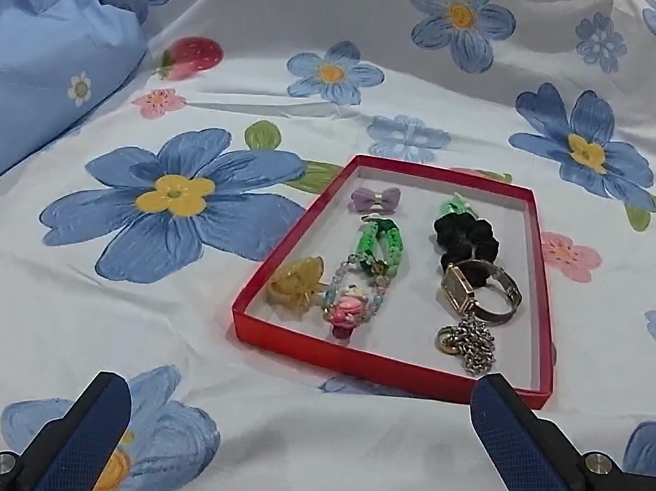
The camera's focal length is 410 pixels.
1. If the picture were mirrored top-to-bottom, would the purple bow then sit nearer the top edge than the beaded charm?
no
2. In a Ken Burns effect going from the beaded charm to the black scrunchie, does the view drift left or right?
right
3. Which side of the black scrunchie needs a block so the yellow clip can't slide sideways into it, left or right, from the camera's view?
left
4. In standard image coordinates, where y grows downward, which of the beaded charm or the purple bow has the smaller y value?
the purple bow
